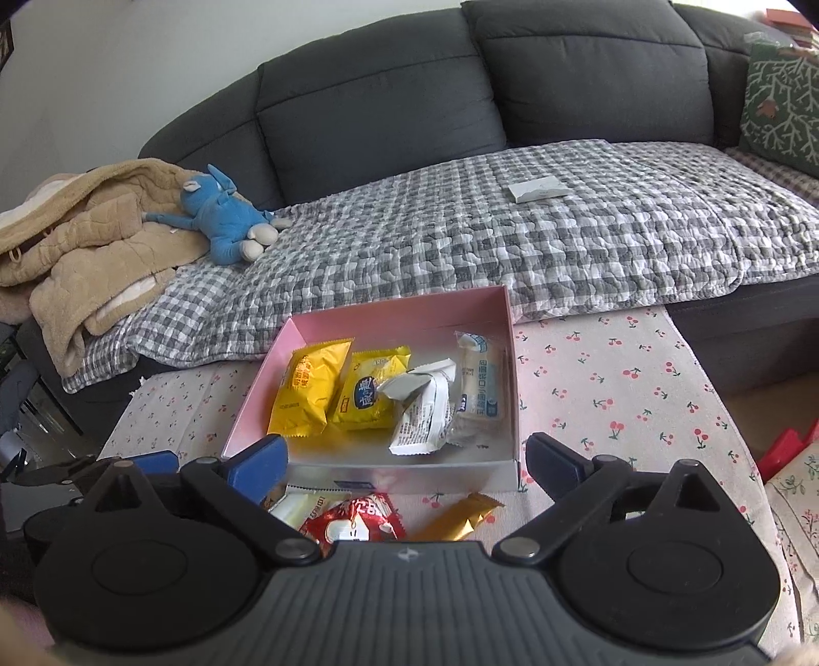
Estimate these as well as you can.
The width across the yellow bag near (314, 368) works out to 5 cm.
Along the camera's viewing axis, the yellow bag near (314, 368) is 36 cm out.
The camera is separated from the beige blanket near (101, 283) by 61 cm.
Measured in 3D, the distance from the yellow bag near (314, 368) to the beige blanket near (101, 283) is 64 cm.
